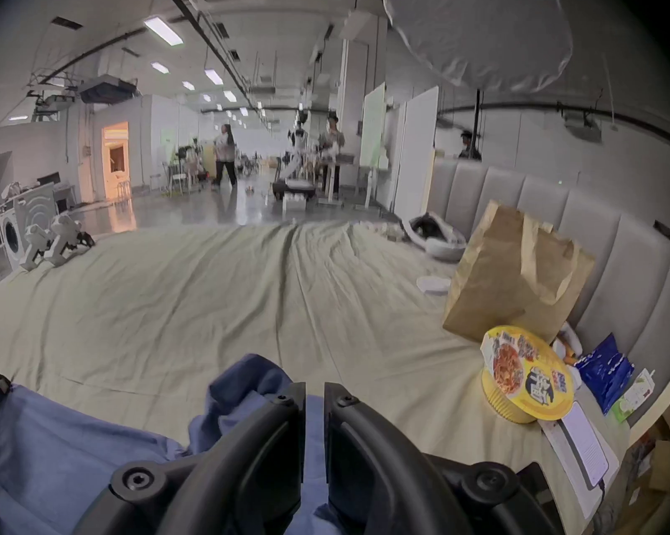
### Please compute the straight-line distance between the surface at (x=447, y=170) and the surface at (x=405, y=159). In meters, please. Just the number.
2.414

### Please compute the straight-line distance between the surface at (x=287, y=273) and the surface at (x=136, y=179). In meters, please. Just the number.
7.199

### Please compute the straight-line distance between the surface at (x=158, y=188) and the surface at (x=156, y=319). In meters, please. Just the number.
6.709

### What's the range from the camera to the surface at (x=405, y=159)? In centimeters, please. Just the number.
295.5

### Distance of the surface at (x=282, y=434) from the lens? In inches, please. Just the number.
2.6

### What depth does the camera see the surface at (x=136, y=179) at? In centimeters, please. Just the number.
472.9

